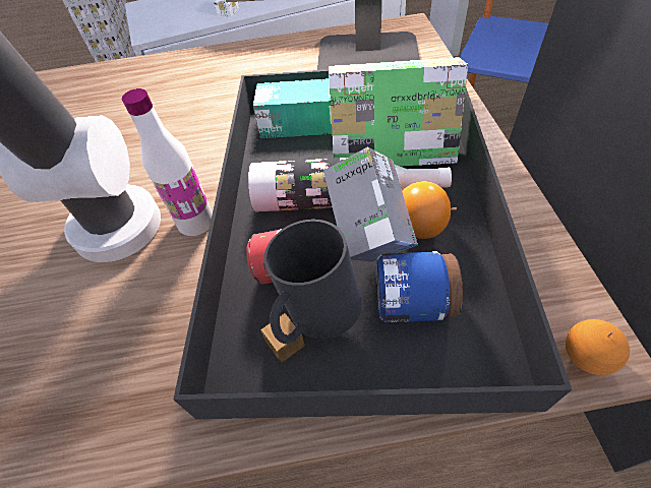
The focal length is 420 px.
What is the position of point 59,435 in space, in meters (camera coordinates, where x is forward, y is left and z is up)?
(0.498, 0.312, -0.225)

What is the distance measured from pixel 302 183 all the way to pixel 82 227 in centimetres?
33.9

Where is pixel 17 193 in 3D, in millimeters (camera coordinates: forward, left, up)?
(546, 396, 65)

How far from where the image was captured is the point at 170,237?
0.669 m

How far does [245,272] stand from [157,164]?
189 mm

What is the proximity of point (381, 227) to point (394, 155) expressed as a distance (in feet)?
0.771

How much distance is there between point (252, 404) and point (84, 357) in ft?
0.856

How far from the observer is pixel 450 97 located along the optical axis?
0.636m

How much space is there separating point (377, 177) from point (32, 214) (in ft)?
1.980

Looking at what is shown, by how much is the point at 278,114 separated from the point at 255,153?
0.262 feet

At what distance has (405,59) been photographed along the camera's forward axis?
0.910 m

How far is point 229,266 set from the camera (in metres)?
0.623

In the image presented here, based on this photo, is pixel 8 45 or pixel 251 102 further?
pixel 251 102

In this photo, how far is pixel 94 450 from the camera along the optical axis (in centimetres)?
48.5

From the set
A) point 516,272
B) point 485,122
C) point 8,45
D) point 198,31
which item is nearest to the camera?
point 8,45

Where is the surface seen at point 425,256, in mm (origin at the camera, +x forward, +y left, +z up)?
(512, -121, -15)

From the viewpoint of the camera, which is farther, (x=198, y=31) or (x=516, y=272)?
(x=198, y=31)

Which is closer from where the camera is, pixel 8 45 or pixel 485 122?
pixel 8 45

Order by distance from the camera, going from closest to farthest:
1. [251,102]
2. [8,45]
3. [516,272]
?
[8,45], [516,272], [251,102]

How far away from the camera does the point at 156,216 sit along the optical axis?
0.671 metres

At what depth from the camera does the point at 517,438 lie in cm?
125.0

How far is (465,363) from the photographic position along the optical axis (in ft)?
1.679

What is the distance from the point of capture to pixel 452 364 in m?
0.512
